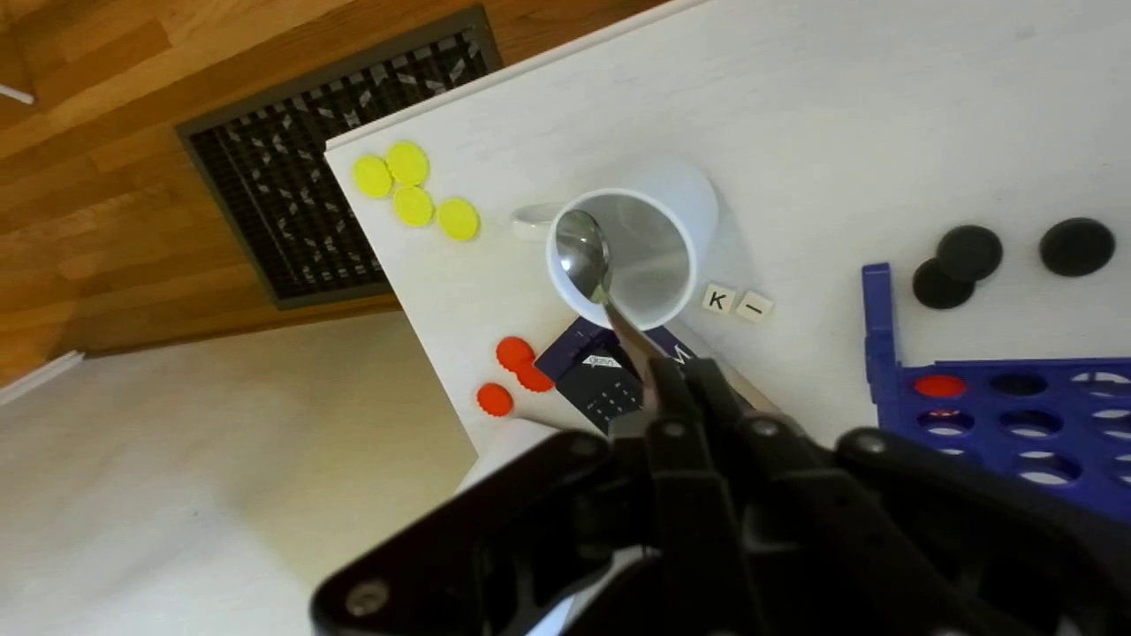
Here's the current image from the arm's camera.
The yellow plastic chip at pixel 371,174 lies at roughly 19.3 inches from the camera.
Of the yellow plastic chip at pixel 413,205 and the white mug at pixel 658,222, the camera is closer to the white mug.
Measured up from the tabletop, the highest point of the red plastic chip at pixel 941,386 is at 2.6 inches.
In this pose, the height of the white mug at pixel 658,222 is 4.2 inches.
